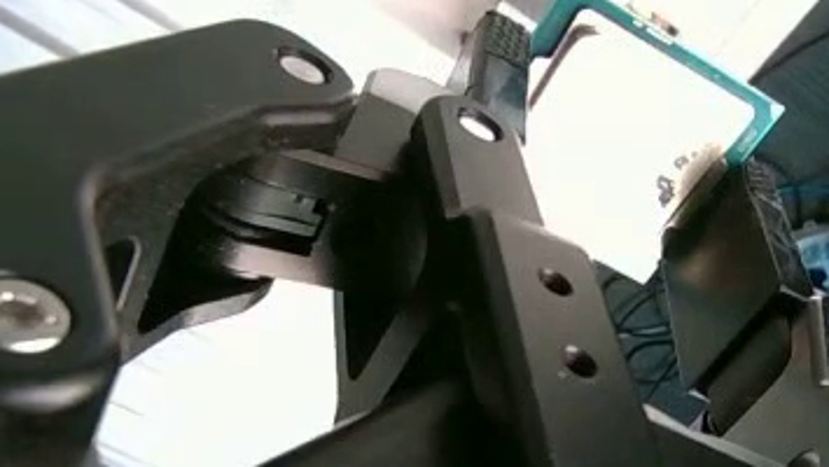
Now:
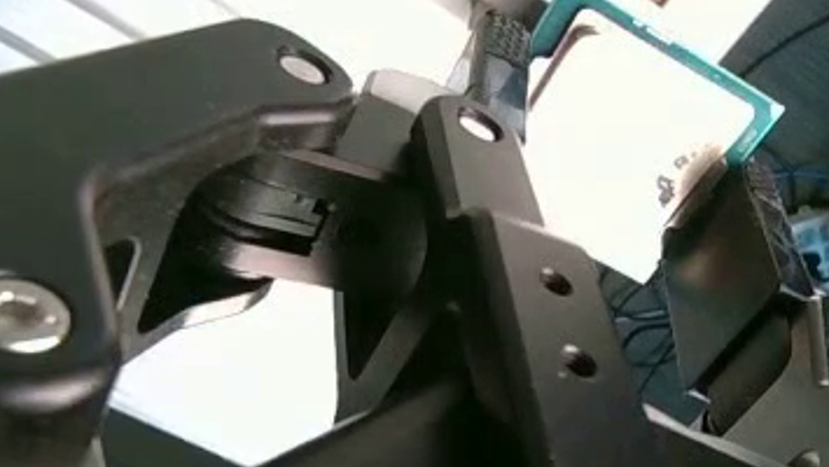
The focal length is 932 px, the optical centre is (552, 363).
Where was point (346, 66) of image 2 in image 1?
hidden
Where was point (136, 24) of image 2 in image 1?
hidden
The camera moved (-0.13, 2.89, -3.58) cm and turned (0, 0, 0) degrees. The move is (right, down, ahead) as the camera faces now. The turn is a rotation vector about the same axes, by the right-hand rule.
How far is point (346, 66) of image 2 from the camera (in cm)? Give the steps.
Match in image 1: hidden, so can't triangulate
Depth by eye ≈ 45.6 cm
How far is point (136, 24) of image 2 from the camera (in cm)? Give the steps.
Match in image 1: hidden, so can't triangulate
Depth by eye ≈ 44.6 cm
